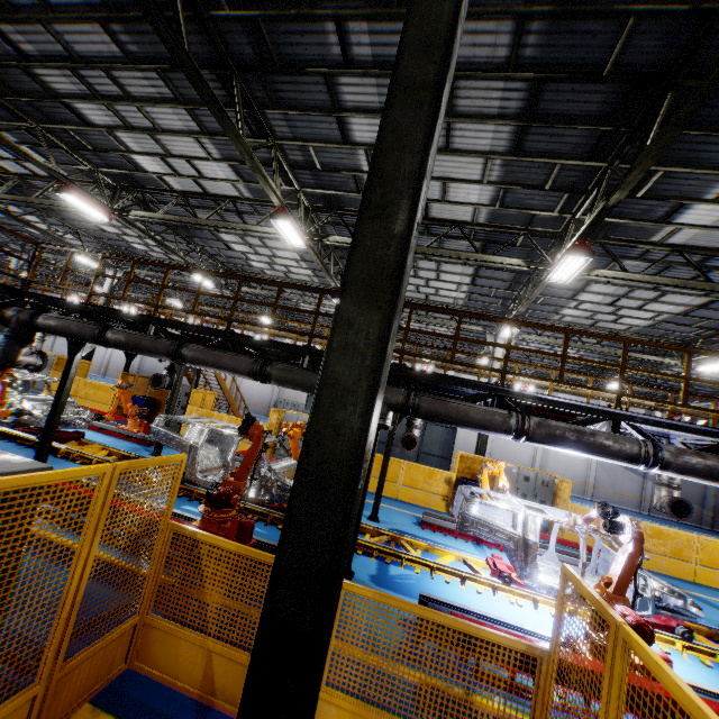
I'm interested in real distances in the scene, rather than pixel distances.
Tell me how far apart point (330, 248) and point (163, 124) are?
6594 millimetres

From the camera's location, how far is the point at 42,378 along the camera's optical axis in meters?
11.5

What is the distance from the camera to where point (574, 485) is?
29.0 meters

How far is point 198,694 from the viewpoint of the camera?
11.9 ft

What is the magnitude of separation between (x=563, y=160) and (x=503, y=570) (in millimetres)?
8788

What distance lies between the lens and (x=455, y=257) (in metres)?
10.5

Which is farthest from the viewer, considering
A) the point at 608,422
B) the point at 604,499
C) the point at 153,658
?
the point at 604,499

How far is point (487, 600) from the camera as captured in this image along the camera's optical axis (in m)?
7.21

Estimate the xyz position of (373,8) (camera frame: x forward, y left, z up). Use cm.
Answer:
(553, -22, 540)

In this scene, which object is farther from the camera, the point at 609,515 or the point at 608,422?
the point at 608,422

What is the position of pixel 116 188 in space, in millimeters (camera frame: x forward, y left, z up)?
(13234, 8954, 6307)

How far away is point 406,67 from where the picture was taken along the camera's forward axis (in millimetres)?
2826

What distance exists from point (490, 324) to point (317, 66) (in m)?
15.9

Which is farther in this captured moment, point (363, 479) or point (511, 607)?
point (511, 607)

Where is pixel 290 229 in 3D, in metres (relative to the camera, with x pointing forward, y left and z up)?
(10.35, 1.99, 3.74)

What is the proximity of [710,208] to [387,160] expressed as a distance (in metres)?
9.43

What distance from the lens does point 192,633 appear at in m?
3.76

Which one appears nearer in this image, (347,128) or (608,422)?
(608,422)

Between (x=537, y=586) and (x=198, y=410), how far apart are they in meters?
14.3

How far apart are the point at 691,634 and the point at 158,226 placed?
21.7 m

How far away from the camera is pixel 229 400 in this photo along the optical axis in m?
20.5

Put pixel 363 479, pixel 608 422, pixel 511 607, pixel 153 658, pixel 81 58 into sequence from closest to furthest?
pixel 363 479, pixel 153 658, pixel 608 422, pixel 511 607, pixel 81 58

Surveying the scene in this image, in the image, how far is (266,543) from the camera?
6.64 m
